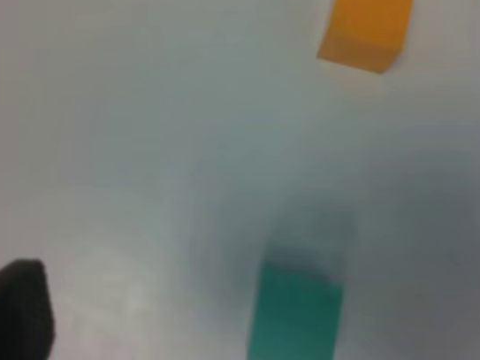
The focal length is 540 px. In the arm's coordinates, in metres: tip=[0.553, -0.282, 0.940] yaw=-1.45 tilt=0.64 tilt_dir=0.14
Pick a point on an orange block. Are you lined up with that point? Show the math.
Orange block: at (369, 17)
Going straight down, the gripper lands at: (242, 281)
Offset right in the picture ≈ 0.065 m
Offset up in the picture ≈ 0.135 m
Picture right, in the arm's axes = (cos(yaw), sin(yaw)) = (cos(-1.45), sin(-1.45)) = (0.121, -0.993)
Picture up, in the arm's axes = (-sin(yaw), cos(yaw)) = (0.993, 0.121)
Move = offset right * picture right + offset up * picture up = 0.065 * (0.121, -0.993) + 0.135 * (0.993, 0.121) = (0.142, -0.048) m
Target = tip + move = (0.553, -0.282) + (0.142, -0.048) = (0.695, -0.330) m
Length of the move = sqrt(0.142^2 + (-0.048)^2) = 0.150 m
Lined up (within 0.02 m)? 0.150 >= 0.02, so no
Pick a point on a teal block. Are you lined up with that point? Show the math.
Teal block: at (298, 311)
Going straight down, the gripper lands at: (242, 281)
Offset right in the picture ≈ 0.026 m
Offset up in the picture ≈ -0.013 m
Picture right, in the arm's axes = (cos(yaw), sin(yaw)) = (cos(-1.45), sin(-1.45)) = (0.121, -0.993)
Picture up, in the arm's axes = (-sin(yaw), cos(yaw)) = (0.993, 0.121)
Move = offset right * picture right + offset up * picture up = 0.026 * (0.121, -0.993) + (-0.013) * (0.993, 0.121) = (-0.010, -0.027) m
Target = tip + move = (0.553, -0.282) + (-0.010, -0.027) = (0.543, -0.309) m
Length of the move = sqrt((-0.010)^2 + (-0.027)^2) = 0.029 m
Lined up (within 0.02 m)? 0.029 >= 0.02, so no
